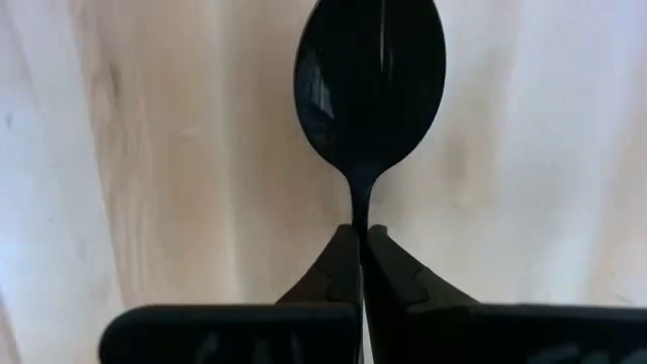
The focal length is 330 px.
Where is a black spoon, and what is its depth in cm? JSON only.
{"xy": [369, 69], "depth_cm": 8.9}
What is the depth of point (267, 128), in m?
0.109
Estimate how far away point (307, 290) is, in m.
0.063
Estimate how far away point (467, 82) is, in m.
0.106
